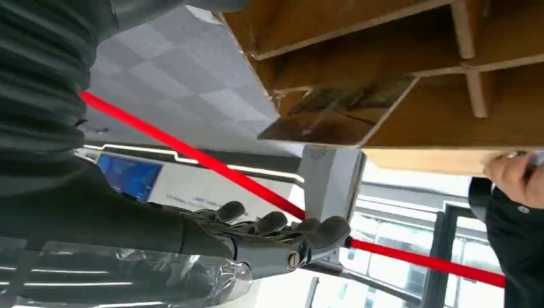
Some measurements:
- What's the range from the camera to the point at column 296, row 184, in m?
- I'd estimate 3.341 metres.
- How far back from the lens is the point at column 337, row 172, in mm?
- The point at column 337, row 172 sits about 1321 millimetres away.
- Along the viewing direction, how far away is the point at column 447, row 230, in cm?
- About 311.1 centimetres from the camera.
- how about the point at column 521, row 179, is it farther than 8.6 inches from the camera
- Yes
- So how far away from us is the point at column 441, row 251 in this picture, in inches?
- Depth: 120.3 inches.
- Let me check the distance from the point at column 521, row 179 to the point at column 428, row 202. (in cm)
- roughly 314.1 centimetres
